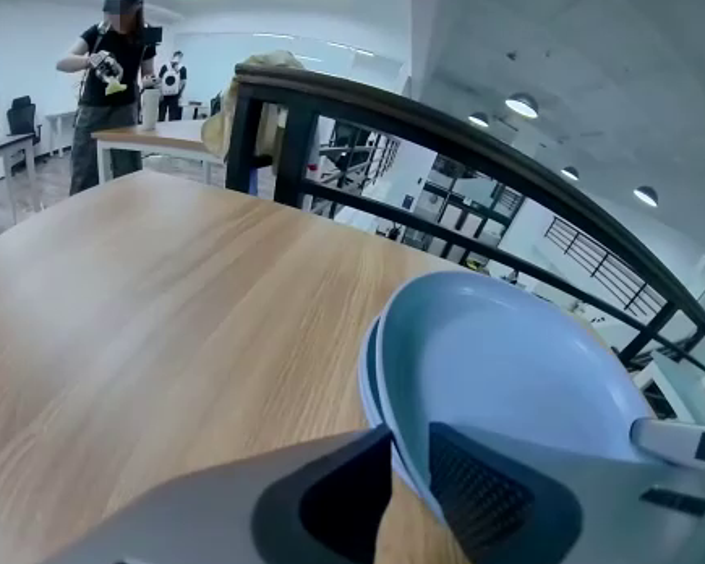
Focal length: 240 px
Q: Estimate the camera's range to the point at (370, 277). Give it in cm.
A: I'd estimate 33.8 cm.
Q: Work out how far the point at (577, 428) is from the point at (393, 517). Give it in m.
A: approx 0.155 m
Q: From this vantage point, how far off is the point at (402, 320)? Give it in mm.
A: Estimated at 159 mm.
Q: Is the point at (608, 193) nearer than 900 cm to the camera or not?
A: yes
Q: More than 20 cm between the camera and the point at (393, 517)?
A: no
